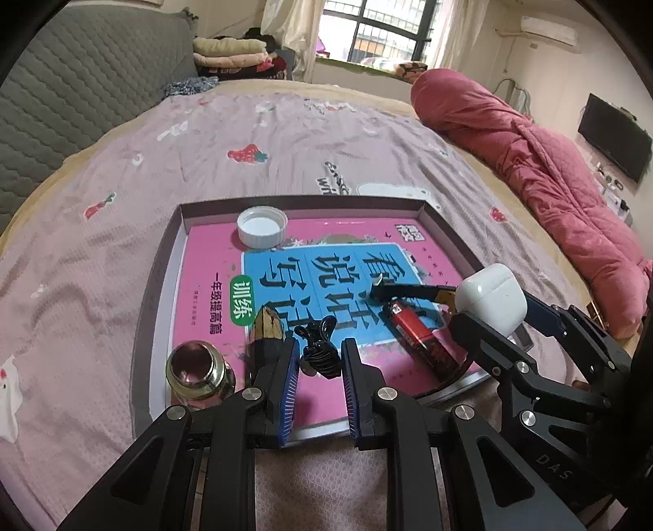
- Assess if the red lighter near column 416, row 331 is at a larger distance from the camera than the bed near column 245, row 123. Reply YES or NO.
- NO.
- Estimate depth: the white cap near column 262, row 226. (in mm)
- About 242 millimeters.
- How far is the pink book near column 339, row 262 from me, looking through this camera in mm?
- About 239 millimeters.
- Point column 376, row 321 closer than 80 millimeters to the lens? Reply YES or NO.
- NO.
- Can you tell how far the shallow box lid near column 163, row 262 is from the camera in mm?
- About 184 millimeters.
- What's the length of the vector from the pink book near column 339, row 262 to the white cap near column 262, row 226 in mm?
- About 84 millimeters.
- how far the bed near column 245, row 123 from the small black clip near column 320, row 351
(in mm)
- About 548 millimeters.
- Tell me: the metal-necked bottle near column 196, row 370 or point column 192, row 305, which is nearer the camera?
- The metal-necked bottle near column 196, row 370.
